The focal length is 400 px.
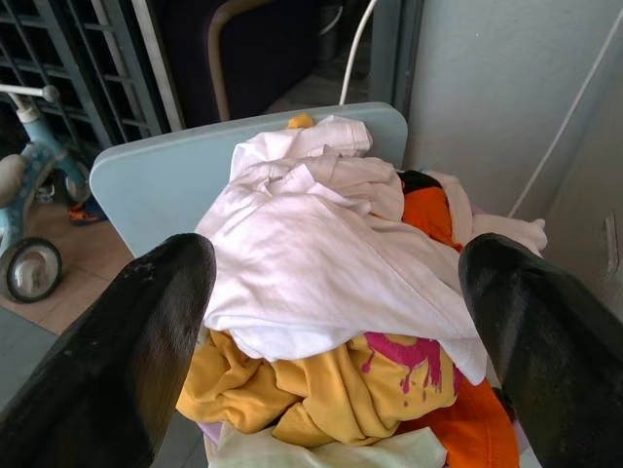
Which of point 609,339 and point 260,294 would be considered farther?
point 260,294

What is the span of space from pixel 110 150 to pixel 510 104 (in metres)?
0.723

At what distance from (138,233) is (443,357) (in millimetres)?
372

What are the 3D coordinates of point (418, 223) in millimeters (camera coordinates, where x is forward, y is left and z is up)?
(321, -82, 6)

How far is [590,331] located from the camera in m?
0.062

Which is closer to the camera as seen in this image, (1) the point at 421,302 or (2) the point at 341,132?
(1) the point at 421,302

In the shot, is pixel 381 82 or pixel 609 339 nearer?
pixel 609 339

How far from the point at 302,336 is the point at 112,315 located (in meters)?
0.168

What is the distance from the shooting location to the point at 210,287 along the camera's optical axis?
105 millimetres

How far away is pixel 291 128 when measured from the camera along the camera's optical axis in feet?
1.417

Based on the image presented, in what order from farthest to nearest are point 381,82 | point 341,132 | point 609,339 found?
1. point 381,82
2. point 341,132
3. point 609,339

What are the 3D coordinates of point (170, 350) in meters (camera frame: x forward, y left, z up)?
(0.074, 0.027, -0.022)

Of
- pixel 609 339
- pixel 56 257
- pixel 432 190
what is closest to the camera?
pixel 609 339

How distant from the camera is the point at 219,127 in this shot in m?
0.437

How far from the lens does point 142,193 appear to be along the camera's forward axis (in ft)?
1.449

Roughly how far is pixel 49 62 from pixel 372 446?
1367 millimetres

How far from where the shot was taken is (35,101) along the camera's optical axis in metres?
1.136

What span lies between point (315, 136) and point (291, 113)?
0.184ft

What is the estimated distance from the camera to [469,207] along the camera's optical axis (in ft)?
1.315

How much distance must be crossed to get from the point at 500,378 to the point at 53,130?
1.413m

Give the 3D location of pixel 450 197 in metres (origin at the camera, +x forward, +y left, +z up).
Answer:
(0.396, -0.134, 0.034)

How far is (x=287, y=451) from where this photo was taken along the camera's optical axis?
230 mm

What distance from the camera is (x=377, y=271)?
22.9cm
